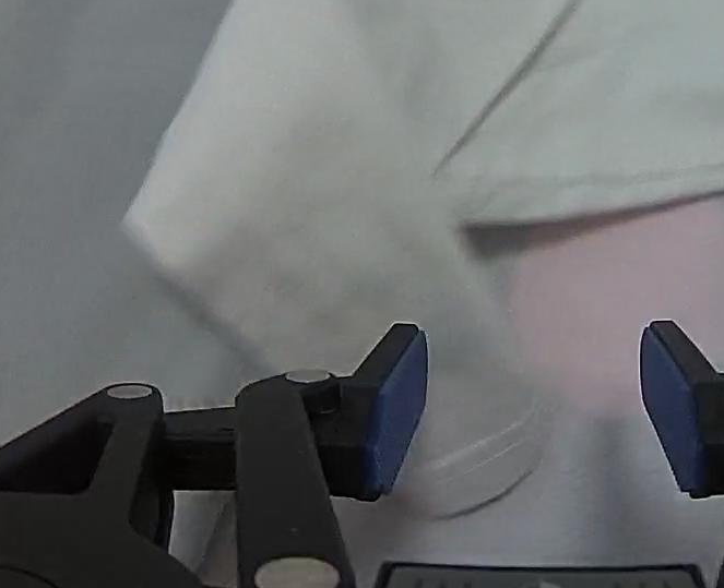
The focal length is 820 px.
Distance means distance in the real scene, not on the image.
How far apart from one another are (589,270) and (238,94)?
11.1cm

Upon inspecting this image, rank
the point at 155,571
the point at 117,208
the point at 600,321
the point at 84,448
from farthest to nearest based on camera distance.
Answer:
1. the point at 600,321
2. the point at 117,208
3. the point at 84,448
4. the point at 155,571

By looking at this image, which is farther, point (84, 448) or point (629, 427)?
point (629, 427)

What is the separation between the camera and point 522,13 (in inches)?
8.93

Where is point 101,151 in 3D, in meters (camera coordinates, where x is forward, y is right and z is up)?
(0.196, -0.065, 0.033)

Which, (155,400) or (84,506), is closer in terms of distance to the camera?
(84,506)

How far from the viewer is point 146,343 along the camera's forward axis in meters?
0.179

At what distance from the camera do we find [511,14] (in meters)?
0.224

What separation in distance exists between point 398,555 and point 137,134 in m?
0.124

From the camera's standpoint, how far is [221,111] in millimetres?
163

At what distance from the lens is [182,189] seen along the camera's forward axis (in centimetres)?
16.2

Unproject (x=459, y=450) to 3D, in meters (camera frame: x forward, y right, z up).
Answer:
(0.204, 0.023, -0.039)

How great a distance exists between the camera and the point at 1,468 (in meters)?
0.088

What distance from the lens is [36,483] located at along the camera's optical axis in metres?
0.091

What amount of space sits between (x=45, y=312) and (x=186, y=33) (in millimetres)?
79

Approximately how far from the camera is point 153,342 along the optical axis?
7.03 inches

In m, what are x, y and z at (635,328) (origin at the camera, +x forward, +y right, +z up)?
(0.217, 0.073, -0.010)

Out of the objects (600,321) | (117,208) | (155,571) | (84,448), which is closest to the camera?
(155,571)

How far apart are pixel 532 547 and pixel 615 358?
56 mm

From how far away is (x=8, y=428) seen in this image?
174mm

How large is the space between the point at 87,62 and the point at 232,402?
0.322ft

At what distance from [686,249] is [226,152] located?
13.1cm

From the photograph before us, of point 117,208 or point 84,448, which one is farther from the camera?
point 117,208
